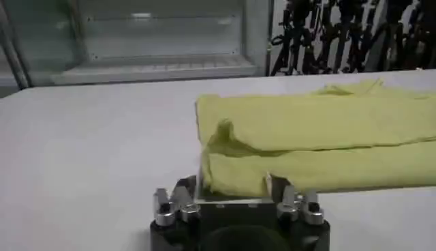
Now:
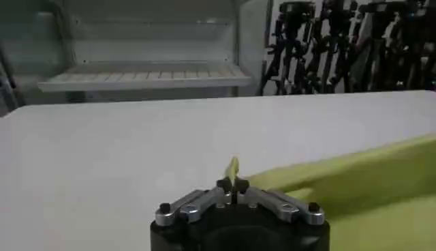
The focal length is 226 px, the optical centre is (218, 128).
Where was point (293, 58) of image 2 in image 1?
[301, 46]
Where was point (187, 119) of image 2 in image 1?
[180, 96]
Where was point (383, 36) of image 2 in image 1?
[399, 21]
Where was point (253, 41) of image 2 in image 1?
[258, 29]
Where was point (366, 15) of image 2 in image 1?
[381, 1]
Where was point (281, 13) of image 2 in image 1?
[288, 2]
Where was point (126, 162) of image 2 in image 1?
[112, 129]
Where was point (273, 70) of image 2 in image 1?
[282, 61]
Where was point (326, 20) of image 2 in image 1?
[336, 7]
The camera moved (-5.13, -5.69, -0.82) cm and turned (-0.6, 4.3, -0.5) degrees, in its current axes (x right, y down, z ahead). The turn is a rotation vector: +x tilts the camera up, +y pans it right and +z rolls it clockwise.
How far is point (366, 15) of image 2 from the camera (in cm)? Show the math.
Match in image 1: (381, 1)
Lens distortion: small
Corrected for the turn = (381, 1) rotated by (0.6, -4.3, 0.5) degrees = (358, 6)
Disparity in y = 6 - 15 = -9 px, too small to triangulate
Depth: about 133.9 cm
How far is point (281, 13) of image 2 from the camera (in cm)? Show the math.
Match in image 1: (288, 2)
Lens distortion: small
Corrected for the turn = (288, 2) rotated by (0.6, -4.3, 0.5) degrees = (271, 2)
Disparity in y = 2 - 13 = -11 px
Pixels from centre = 2 - 128 = -126 px
Depth = (focal length * move down - pixels from centre * move ahead) / disparity = (226 * (-5.69) - (-126) * (-0.82)) / (-11) = (-1285.94 - 103.32) / (-11) = -1389.26 / (-11) = 126.3 cm
